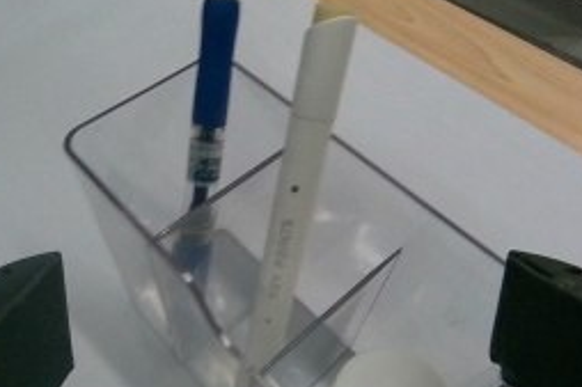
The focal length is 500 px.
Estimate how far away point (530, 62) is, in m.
0.344
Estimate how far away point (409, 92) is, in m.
0.300
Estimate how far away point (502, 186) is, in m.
0.262
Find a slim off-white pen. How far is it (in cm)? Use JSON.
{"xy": [326, 56], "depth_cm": 12.5}
